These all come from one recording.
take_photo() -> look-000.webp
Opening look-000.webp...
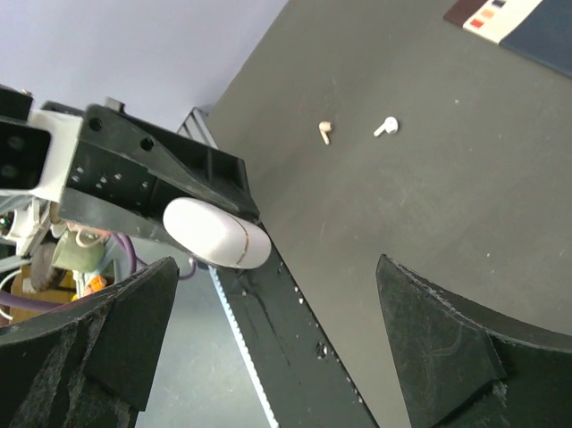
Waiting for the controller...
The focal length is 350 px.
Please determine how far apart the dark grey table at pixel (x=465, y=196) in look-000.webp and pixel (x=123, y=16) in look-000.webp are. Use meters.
~0.592 meters.
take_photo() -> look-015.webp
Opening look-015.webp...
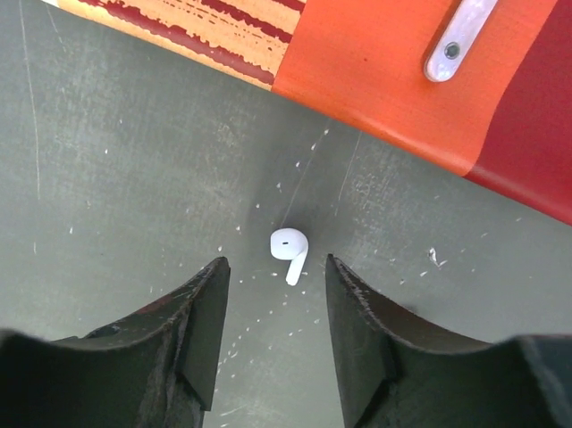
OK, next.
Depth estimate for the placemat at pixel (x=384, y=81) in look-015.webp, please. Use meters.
~0.146 meters.
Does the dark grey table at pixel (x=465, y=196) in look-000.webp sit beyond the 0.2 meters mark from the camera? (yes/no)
Yes.
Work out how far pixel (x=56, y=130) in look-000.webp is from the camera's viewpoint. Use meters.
~0.221 meters.
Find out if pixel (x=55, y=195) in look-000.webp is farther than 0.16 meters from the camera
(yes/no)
Yes.
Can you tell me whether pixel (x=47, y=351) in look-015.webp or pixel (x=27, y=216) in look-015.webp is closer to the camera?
Pixel (x=47, y=351) in look-015.webp.
